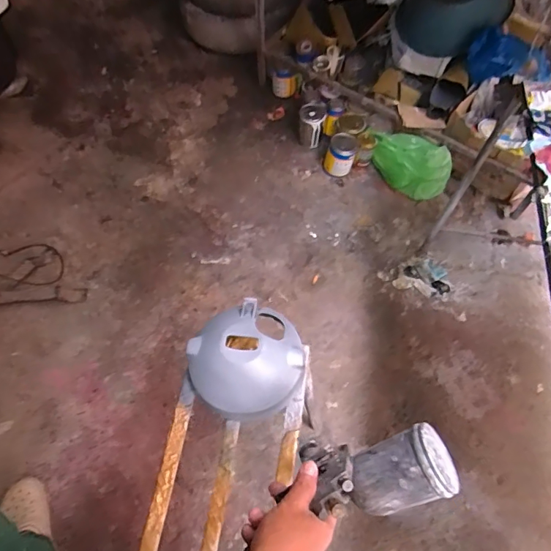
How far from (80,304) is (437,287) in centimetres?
114.5

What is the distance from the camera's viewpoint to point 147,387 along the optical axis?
52.17 inches

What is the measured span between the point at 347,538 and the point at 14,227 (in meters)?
1.413

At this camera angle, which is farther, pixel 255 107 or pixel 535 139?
pixel 255 107

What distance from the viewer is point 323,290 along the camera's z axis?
1.476 metres

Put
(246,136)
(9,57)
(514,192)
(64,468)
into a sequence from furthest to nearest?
(246,136) → (514,192) → (9,57) → (64,468)

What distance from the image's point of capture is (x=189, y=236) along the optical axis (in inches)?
60.79

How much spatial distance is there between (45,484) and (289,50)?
1.704m

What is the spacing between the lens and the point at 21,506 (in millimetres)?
1122

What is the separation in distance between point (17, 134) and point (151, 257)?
0.802 meters

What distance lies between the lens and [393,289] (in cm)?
147.0

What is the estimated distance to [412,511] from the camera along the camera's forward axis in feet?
3.786

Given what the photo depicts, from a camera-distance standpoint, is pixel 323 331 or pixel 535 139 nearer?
pixel 535 139

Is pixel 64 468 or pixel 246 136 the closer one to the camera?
pixel 64 468

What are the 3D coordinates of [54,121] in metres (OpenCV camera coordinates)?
(-0.878, -0.614, 1.790)

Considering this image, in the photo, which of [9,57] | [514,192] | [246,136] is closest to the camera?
[9,57]

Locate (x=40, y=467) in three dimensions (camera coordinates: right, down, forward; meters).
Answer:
(-0.629, 0.513, 1.210)

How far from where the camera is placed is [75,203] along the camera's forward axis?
159.1cm

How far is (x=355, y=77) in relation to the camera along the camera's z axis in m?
1.805

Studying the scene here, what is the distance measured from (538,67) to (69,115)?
175.6 centimetres

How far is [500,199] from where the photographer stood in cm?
162.3

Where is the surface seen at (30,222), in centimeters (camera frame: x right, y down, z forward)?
(-84.5, -18.2, 155.4)

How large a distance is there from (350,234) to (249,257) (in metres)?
0.358
